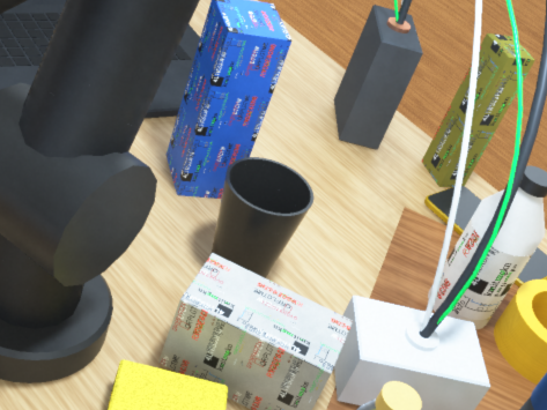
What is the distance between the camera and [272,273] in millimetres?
884

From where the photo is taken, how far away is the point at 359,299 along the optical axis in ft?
2.62

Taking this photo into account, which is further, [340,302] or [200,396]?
[340,302]

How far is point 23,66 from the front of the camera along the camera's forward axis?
1007 mm

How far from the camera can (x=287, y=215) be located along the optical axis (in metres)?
0.80

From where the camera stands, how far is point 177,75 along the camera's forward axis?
43.05 inches

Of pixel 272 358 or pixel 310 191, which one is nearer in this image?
pixel 272 358

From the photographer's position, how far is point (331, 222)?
0.98m

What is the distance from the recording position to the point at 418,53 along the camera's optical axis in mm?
1040

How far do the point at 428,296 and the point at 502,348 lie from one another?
0.09 meters

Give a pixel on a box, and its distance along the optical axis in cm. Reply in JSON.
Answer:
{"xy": [486, 110], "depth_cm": 104.1}

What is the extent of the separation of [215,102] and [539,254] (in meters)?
0.42

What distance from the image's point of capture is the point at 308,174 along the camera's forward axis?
1.04 m

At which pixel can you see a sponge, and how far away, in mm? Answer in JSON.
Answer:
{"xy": [164, 409], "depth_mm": 677}

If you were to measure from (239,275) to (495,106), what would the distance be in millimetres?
440

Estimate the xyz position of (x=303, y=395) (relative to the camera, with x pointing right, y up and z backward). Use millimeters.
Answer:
(24, -150, -714)

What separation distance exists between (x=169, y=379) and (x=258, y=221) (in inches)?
6.65

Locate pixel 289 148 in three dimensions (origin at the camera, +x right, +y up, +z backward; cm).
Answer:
(1.9, 6.6, -106.8)
